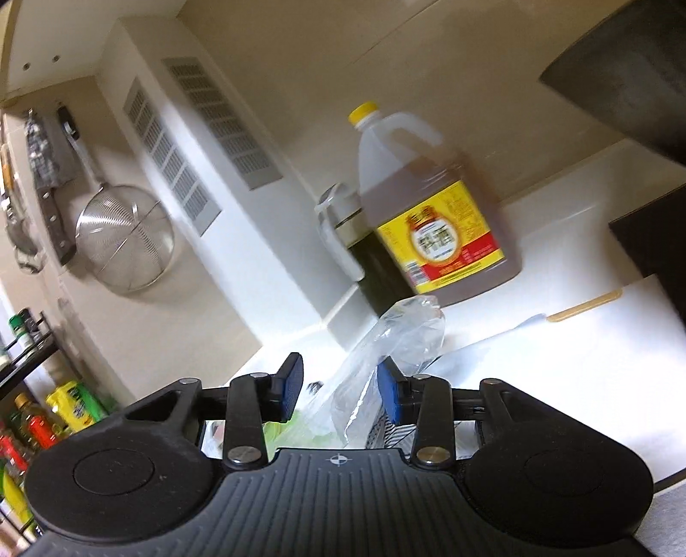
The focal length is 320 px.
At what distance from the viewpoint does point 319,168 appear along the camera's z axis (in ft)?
1.578

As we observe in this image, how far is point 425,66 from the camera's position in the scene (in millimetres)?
335

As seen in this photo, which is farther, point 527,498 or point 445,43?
point 445,43

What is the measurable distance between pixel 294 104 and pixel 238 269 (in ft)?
0.894

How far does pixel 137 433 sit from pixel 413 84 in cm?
44.5

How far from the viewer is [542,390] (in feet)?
0.477

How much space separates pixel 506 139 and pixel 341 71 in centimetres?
24.6

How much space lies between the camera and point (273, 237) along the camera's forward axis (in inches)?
16.78

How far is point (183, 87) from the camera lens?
392 mm

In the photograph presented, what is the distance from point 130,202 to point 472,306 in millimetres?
464

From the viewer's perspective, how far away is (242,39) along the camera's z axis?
41.2 centimetres

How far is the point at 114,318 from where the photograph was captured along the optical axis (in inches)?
14.22

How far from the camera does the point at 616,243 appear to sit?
0.742ft

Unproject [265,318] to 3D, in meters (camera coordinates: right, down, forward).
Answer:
(-0.118, 0.051, 0.487)

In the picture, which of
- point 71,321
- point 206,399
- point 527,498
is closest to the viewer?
point 527,498

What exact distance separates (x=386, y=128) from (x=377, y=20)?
18.4 cm

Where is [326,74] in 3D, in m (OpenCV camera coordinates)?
(-0.021, -0.310, 0.396)

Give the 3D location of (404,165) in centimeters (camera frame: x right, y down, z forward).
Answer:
(6.7, -12.9, 32.1)

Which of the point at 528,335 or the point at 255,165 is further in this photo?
the point at 255,165

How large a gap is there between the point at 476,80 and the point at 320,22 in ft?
0.793

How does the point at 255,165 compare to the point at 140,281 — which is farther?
the point at 255,165

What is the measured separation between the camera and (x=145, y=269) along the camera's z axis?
0.399 metres

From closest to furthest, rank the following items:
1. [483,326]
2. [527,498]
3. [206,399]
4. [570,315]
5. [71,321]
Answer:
1. [527,498]
2. [206,399]
3. [570,315]
4. [483,326]
5. [71,321]
